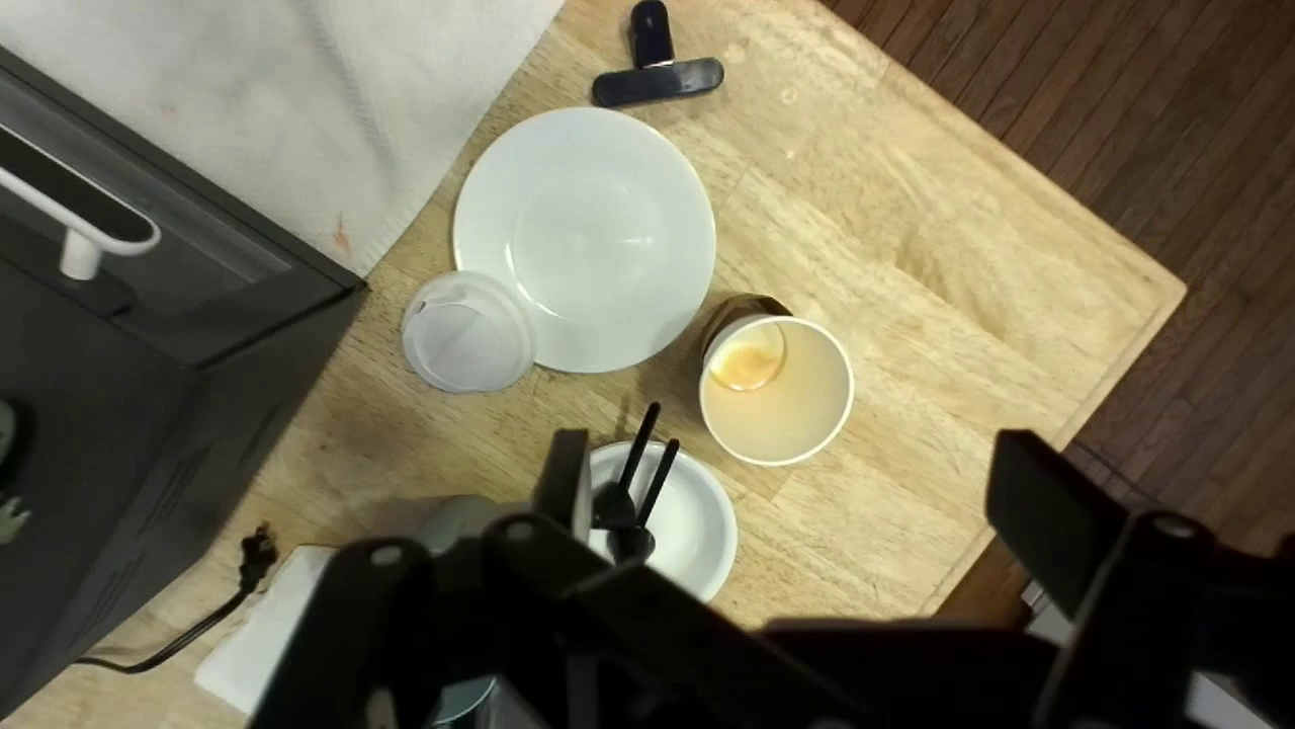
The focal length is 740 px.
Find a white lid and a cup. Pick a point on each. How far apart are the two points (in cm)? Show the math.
White lid: pixel (465, 327), depth ≈ 47.9 cm
Cup: pixel (775, 388), depth ≈ 51.0 cm
Difference across the image ≈ 20.9 cm
Depth difference = 51.0 − 47.9 = 3.1 cm
Total distance = √(difference across the image² + depth difference²) = √(20.9² + 3.1²) = 21.1 cm
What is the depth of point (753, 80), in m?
0.482
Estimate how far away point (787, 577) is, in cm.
56.4
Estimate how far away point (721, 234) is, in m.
0.503
